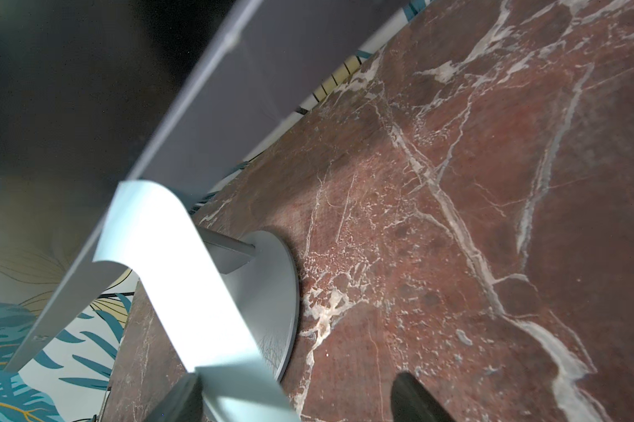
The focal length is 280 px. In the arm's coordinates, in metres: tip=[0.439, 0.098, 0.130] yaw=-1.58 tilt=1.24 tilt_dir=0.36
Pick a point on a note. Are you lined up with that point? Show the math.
Note: at (188, 293)
Where the gripper would land if lowered straight down: (297, 386)
Offset right in the image ~ 0.002 m
Offset up in the image ~ 0.018 m
Image right, in the arm's axes = (cos(yaw), sin(yaw)) = (cos(-1.58), sin(-1.58)) = (-0.009, -1.000)
Image up, in the arm's axes = (-sin(yaw), cos(yaw)) = (1.000, -0.009)
Move = offset right * image right + offset up * image up = 0.002 * (-0.009, -1.000) + 0.018 * (1.000, -0.009) = (0.018, -0.002) m
Goal = tip + move = (0.439, 0.098) + (0.018, -0.002) = (0.457, 0.096) m
Distance to move = sqrt(0.018**2 + (-0.002)**2) = 0.018 m
Lined up (within 0.02 m)? 0.018 < 0.02, so yes
